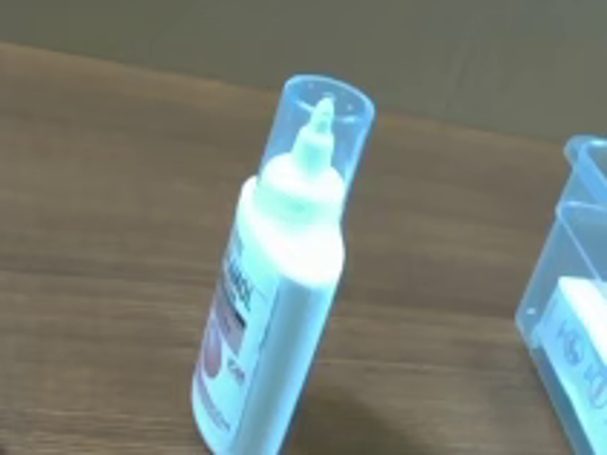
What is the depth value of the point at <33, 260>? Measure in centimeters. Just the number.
40.6

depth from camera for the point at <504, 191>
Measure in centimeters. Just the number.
59.5

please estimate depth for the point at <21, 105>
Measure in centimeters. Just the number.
51.9

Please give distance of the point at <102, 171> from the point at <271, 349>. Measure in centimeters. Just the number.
21.6

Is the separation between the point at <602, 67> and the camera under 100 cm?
yes

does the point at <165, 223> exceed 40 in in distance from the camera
no

